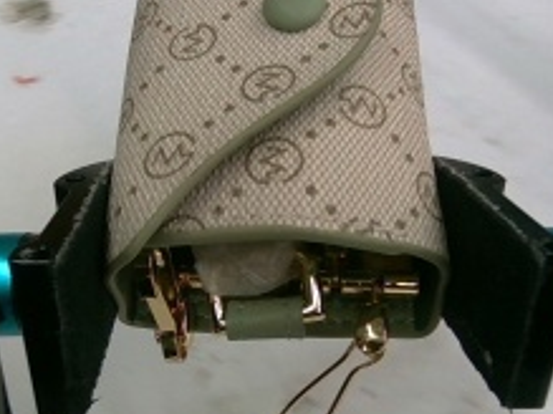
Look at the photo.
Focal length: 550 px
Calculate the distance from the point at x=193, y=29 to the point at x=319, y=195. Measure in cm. 4.0
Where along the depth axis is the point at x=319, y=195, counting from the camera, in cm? 8.3
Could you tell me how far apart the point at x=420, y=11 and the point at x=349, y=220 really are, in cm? 23.3
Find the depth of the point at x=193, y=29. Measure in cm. 9.8
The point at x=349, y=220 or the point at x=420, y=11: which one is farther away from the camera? point at x=420, y=11
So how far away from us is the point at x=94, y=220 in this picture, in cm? 8.8
